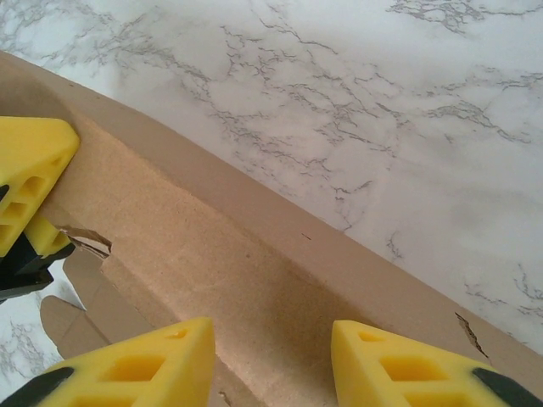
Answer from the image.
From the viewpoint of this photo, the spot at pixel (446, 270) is 22 centimetres away.
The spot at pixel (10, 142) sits 13 centimetres from the camera.
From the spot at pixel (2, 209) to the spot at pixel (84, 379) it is 10 centimetres.
